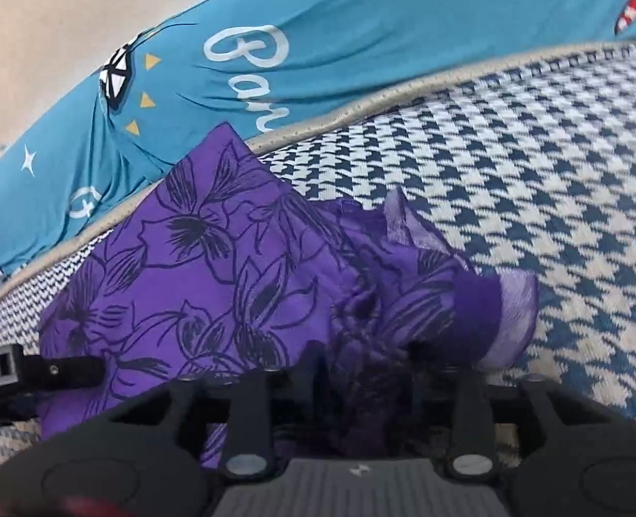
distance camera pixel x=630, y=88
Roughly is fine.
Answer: 22 cm from the camera.
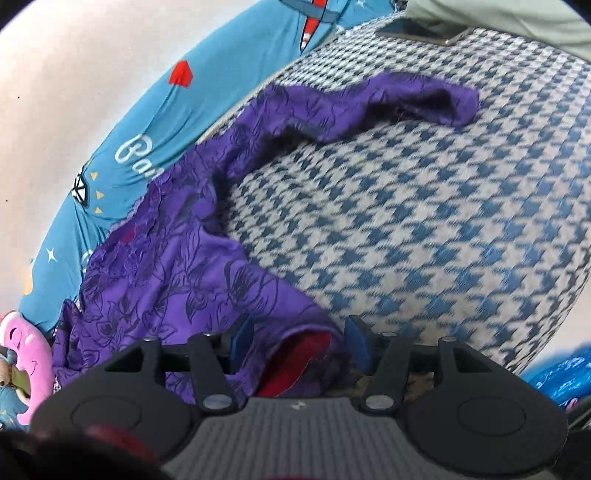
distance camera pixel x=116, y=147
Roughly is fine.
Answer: 44 cm from the camera.
